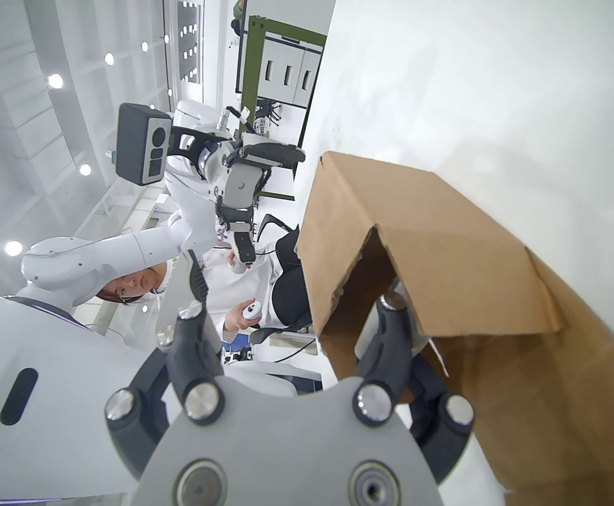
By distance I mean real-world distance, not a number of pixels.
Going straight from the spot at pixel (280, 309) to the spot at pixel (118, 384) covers 54.2 centimetres.
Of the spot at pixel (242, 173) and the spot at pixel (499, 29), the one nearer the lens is the spot at pixel (499, 29).
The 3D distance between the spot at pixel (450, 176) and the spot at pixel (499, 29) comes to 8.0 centimetres.
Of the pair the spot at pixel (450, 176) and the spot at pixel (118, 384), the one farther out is the spot at pixel (118, 384).
